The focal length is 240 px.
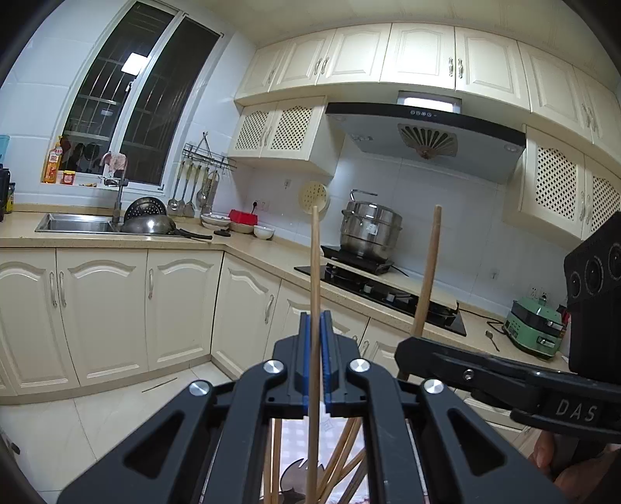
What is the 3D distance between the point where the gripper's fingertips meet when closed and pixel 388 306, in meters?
0.77

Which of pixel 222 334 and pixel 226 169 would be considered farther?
pixel 226 169

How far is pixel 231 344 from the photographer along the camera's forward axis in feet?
3.96

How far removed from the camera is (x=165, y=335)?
3.300 ft

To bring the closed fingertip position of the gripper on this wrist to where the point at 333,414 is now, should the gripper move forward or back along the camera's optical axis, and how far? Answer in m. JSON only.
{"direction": "back", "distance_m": 0.063}

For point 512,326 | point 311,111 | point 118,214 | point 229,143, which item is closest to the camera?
point 512,326

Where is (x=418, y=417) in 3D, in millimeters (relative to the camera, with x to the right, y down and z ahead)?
(36, 53, 61)

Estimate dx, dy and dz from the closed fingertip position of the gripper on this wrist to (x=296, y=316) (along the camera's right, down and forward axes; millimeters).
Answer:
(-68, 202, 839)

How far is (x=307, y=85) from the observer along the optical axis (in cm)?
109.3

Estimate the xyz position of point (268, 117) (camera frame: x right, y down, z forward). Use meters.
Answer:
(-0.298, -0.961, 1.393)

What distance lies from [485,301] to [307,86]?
155.1cm

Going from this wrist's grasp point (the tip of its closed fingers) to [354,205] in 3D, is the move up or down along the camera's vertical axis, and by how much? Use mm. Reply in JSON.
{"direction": "up", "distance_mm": 279}

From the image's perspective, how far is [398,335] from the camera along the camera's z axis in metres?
0.75

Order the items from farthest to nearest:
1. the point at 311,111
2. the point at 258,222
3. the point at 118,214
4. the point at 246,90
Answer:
the point at 258,222, the point at 246,90, the point at 311,111, the point at 118,214

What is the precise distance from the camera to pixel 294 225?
5.476ft

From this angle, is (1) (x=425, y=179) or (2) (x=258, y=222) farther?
(2) (x=258, y=222)

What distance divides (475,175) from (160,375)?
6.806 feet

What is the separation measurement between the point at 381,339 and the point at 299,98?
1.41m

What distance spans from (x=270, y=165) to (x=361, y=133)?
73.2 centimetres

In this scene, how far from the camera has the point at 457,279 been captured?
3.716 ft

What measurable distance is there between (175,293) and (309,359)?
3.748 feet

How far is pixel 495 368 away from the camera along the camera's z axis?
0.07 metres

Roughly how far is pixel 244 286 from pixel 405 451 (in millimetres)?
1141

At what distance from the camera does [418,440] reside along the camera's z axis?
0.06 meters

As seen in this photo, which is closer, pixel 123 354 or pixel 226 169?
pixel 123 354

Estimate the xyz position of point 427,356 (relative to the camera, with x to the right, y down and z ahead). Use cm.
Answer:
(5.3, 4.4, 9.4)

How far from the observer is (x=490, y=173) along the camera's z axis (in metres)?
0.93
